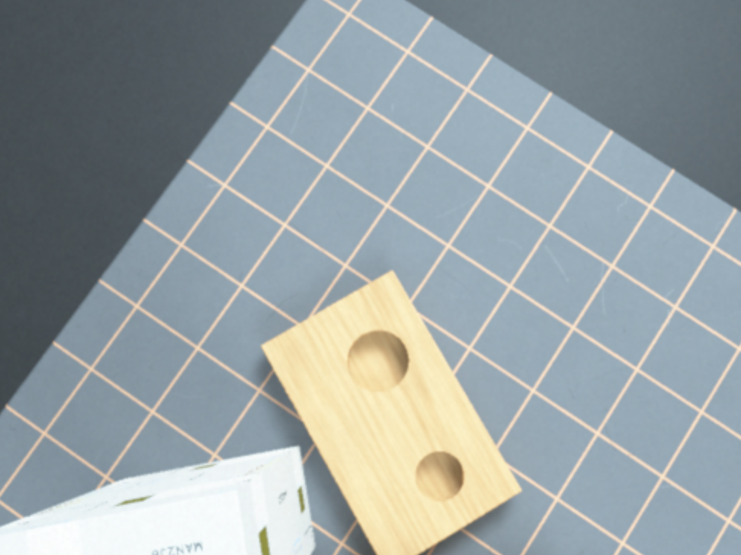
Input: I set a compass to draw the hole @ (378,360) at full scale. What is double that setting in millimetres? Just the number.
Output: 33
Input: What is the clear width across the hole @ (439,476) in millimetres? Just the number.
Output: 26
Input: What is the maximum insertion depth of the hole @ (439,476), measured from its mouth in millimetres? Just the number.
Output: 12
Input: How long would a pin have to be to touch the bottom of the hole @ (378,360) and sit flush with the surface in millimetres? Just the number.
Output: 12
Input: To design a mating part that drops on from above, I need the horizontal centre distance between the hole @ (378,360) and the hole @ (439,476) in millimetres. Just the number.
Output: 68
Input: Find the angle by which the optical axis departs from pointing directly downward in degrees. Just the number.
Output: 9
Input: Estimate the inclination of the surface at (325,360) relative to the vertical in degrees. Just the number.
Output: 90
